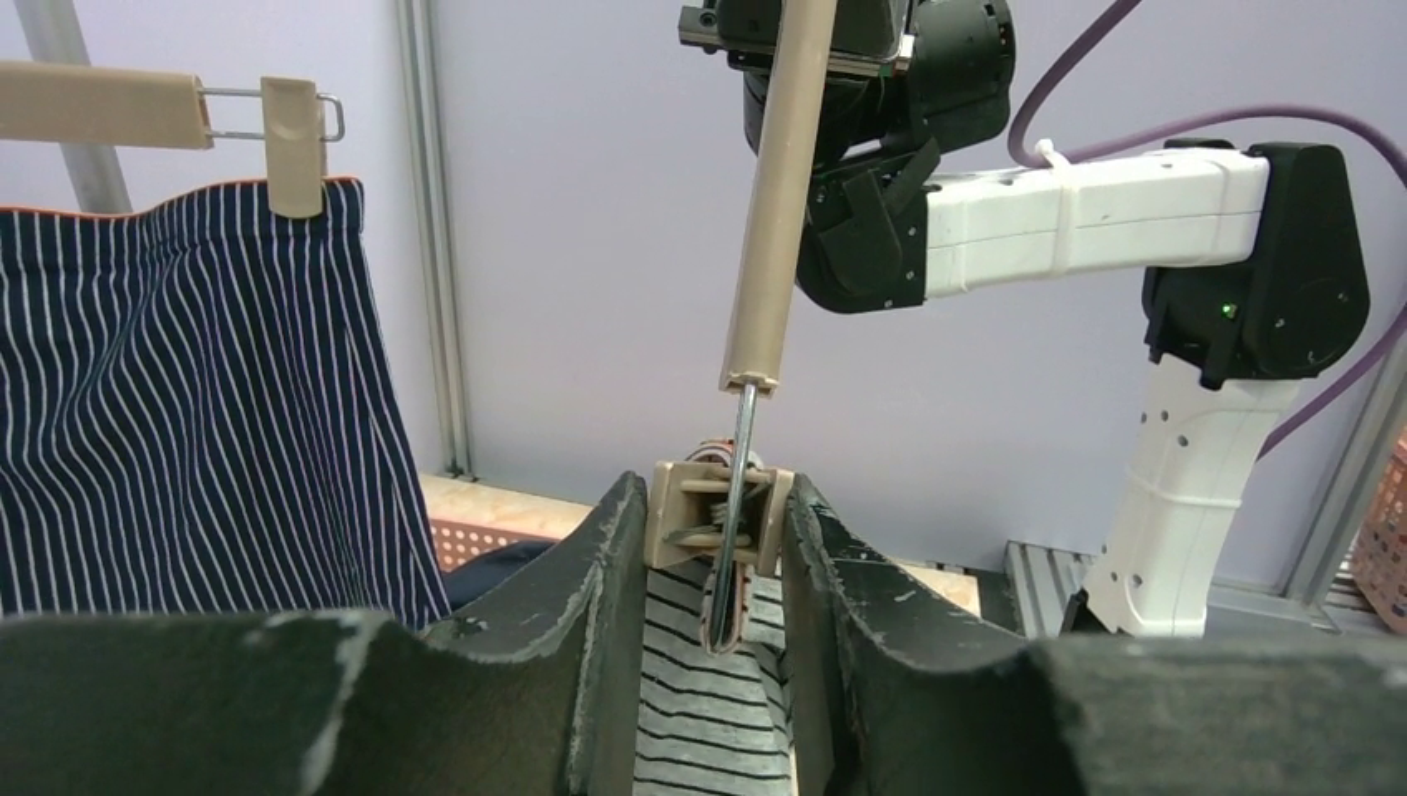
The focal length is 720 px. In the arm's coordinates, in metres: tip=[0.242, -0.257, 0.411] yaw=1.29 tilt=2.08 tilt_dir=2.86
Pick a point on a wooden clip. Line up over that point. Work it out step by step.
Wooden clip: pixel (296, 150)
Spot straight below the gripper: (713, 716)
Offset right in the picture: about -0.197 m
Offset up in the picture: about 0.219 m
Picture right, in the arm's axes = (cos(yaw), sin(yaw)) = (cos(1.29), sin(1.29)) = (0.277, 0.961)
Picture up, in the arm's axes = (-sin(yaw), cos(yaw)) = (-0.961, 0.277)
Move = offset right * picture right + offset up * picture up = -0.197 * (0.277, 0.961) + 0.219 * (-0.961, 0.277) = (-0.265, -0.129) m
Goal = tip + move = (0.242, -0.257) + (-0.265, -0.129) = (-0.023, -0.386) m
Length of the move = sqrt((-0.265)^2 + (-0.129)^2) = 0.295 m
Lined up already (within 0.02 m)? 0.295 >= 0.02, so no
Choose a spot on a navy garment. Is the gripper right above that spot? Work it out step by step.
Navy garment: pixel (213, 490)
Spot straight below the gripper: (713, 716)
Offset right in the picture: about -0.250 m
Offset up in the picture: about 0.183 m
Picture right, in the arm's axes = (cos(yaw), sin(yaw)) = (cos(1.29), sin(1.29)) = (0.277, 0.961)
Picture up, in the arm's axes = (-sin(yaw), cos(yaw)) = (-0.961, 0.277)
Move = offset right * picture right + offset up * picture up = -0.250 * (0.277, 0.961) + 0.183 * (-0.961, 0.277) = (-0.245, -0.190) m
Goal = tip + move = (0.242, -0.257) + (-0.245, -0.190) = (-0.003, -0.447) m
Length of the move = sqrt((-0.245)^2 + (-0.190)^2) = 0.310 m
Lined up (within 0.02 m)? 0.310 >= 0.02, so no
